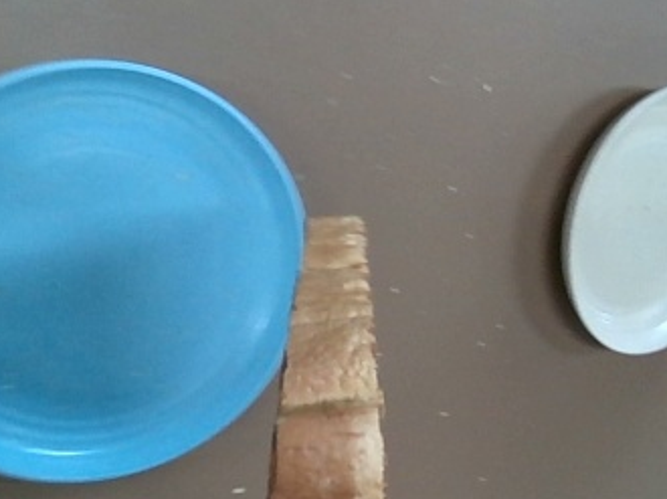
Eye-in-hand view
The depth of the slice at column 330, row 443 is 0.120 meters.
The depth of the point at column 570, row 310 is 0.561 meters.
The depth of the point at column 374, row 21 is 0.427 meters.
The depth of the point at column 178, row 281 is 0.399 meters.
The depth of the point at column 647, row 33 is 0.529 meters.
The depth of the point at column 346, row 328 is 0.149 meters.
The point at column 328, row 425 has a depth from the camera of 0.124 meters.
